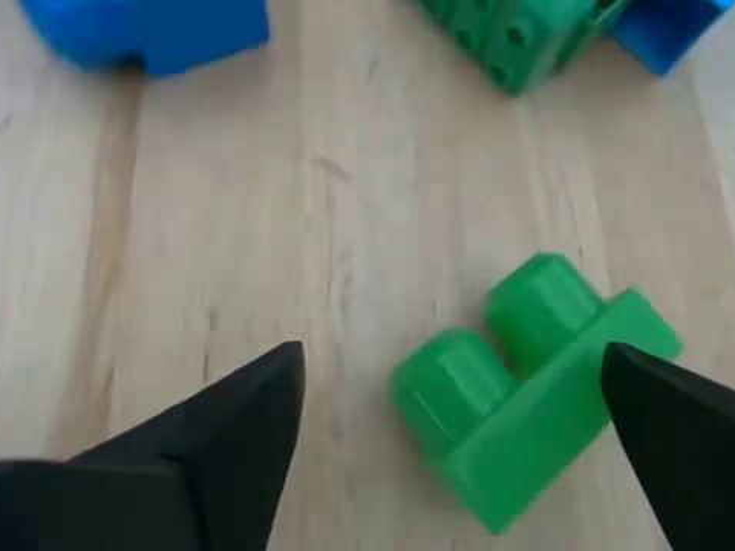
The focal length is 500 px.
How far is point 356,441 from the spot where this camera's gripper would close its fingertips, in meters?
0.036

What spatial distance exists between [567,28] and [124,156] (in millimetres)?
128

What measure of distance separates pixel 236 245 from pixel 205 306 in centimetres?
1.8

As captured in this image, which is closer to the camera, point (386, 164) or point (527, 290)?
point (527, 290)

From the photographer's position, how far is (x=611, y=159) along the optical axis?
0.495 ft

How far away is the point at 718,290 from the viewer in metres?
0.141

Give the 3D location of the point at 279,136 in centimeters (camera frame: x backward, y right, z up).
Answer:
(-14.6, -2.5, 4.0)

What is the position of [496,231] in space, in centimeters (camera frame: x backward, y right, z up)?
(-14.2, 3.8, 1.3)

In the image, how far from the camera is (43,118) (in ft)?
0.470

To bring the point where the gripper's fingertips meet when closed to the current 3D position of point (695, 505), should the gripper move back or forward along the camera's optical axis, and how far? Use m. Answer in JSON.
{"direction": "back", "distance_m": 0.036}

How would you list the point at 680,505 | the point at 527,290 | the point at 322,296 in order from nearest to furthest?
the point at 680,505
the point at 527,290
the point at 322,296

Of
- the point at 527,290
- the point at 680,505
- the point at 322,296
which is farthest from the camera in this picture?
the point at 322,296

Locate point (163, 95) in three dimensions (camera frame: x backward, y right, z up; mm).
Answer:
(-147, -59, 52)

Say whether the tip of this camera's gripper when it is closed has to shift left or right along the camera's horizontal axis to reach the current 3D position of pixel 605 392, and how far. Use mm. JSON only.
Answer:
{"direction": "right", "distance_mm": 30}

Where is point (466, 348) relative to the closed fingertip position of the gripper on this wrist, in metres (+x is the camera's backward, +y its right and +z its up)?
(-0.002, 0.003, 0.003)

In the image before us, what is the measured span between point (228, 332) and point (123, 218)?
0.140 feet

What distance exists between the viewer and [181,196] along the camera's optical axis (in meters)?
0.139

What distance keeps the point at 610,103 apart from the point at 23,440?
0.621 feet

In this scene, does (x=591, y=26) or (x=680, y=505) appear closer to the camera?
(x=680, y=505)

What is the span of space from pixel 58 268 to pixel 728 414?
0.484ft

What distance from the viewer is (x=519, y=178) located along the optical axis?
0.482 feet

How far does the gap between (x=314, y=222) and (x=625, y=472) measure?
0.353ft

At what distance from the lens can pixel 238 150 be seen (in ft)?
0.472

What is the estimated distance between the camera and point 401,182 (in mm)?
144

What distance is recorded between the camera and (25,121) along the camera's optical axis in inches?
5.62

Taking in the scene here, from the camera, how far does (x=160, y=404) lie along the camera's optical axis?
0.407 ft

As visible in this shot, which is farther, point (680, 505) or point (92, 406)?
point (92, 406)
